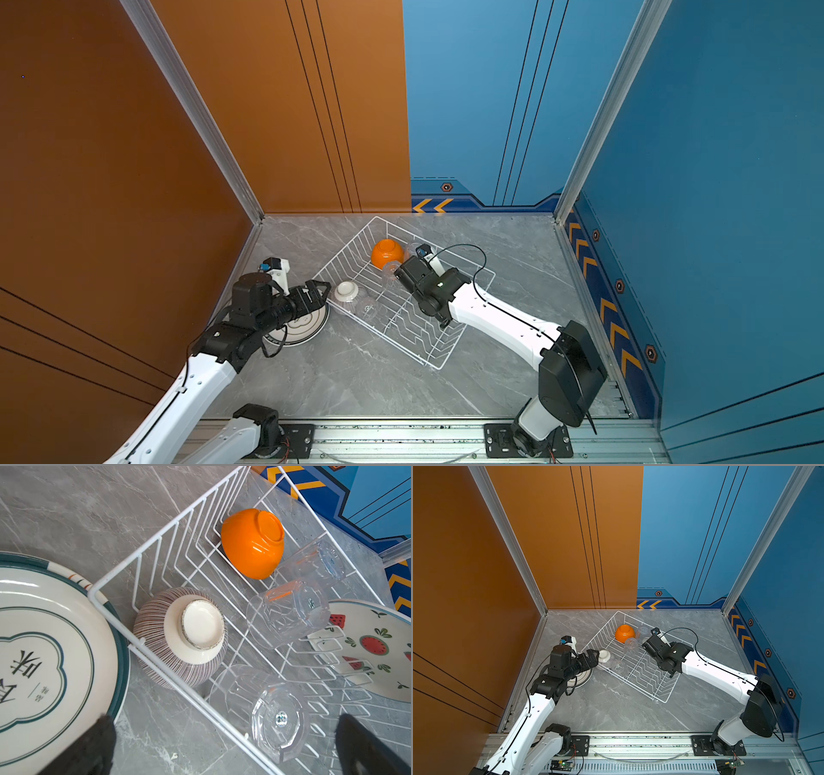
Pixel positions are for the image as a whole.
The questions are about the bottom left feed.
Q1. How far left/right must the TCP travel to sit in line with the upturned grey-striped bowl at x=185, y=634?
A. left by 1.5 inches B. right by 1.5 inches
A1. A

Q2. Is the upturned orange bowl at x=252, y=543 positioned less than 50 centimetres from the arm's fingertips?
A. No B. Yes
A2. B

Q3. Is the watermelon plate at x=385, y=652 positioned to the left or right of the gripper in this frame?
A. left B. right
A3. B

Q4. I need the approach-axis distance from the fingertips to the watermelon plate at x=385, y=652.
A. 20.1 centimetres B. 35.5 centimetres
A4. A

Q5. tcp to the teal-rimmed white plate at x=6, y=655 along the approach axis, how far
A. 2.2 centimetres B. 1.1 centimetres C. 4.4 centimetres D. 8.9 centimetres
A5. D

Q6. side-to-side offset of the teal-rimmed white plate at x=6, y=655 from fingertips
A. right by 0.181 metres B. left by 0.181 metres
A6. B

